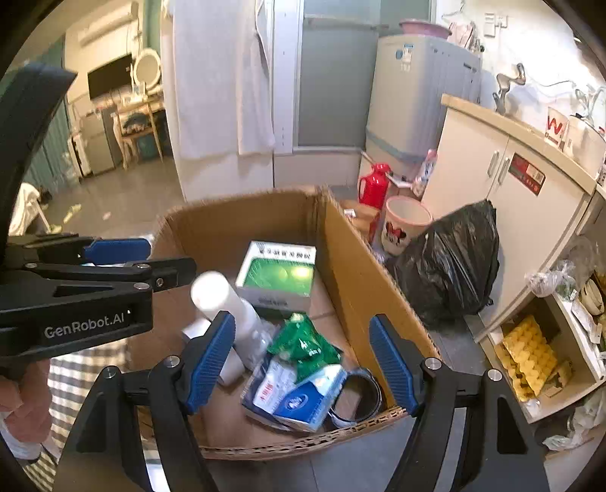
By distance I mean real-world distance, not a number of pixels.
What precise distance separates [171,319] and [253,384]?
0.380 feet

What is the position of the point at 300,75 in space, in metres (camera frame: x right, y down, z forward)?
(-0.015, -1.018, 1.050)

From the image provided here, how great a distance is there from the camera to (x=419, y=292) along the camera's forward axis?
0.78 meters

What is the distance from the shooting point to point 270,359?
22.9cm

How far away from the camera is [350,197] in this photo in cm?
149.9

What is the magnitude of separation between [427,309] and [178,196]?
164.6cm

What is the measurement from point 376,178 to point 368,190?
3.04 inches

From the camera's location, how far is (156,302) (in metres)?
0.20

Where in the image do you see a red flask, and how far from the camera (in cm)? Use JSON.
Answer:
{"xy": [373, 185], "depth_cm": 108.5}

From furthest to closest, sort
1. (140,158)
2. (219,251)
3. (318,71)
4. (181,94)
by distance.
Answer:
(140,158) > (318,71) > (181,94) > (219,251)

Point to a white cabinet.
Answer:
(504, 181)

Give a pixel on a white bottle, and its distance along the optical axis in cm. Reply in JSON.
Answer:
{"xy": [245, 320], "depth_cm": 20.2}

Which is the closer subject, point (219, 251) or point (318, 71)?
point (219, 251)

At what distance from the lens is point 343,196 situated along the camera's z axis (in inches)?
59.24

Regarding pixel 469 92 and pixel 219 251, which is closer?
pixel 219 251

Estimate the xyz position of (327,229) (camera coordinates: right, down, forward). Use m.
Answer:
(0.032, -0.034, 0.317)

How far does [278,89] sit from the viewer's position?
42.20 inches

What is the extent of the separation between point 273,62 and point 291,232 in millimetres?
1187

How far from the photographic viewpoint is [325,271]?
356mm

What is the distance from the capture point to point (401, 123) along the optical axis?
0.94 m

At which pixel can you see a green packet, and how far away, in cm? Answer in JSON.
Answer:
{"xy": [303, 341], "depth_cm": 22.5}

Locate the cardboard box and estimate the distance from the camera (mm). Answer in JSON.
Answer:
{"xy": [352, 249], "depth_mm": 258}

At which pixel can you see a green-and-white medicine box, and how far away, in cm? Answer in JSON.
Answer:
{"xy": [278, 274], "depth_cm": 28.9}
